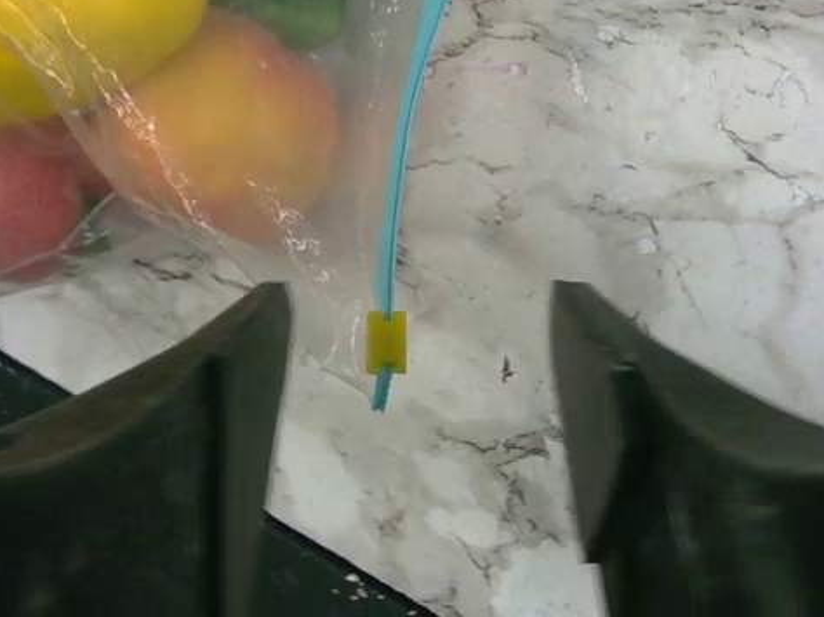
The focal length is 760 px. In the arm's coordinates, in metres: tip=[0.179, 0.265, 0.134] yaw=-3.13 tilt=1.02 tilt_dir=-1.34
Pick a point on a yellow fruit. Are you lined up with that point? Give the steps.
Yellow fruit: at (39, 0)
Going straight down, the gripper lands at: (553, 291)
Offset right in the picture ≈ -0.104 m
Offset up in the picture ≈ 0.075 m
Picture right, in the arm's axes = (cos(yaw), sin(yaw)) = (cos(-3.13), sin(-3.13)) = (-1.000, -0.012)
Picture up, in the arm's axes = (-sin(yaw), cos(yaw)) = (0.012, -1.000)
Move = offset right · picture right + offset up · picture up = -0.104 · (-1.000, -0.012) + 0.075 · (0.012, -1.000) = (0.105, -0.074) m
New position = tip + move = (0.179, 0.265) + (0.105, -0.074) = (0.284, 0.191) m
Length of the move = √(0.105² + (-0.074)²) = 0.128 m
Lined up (within 0.02 m)? 0.128 ≥ 0.02, so no
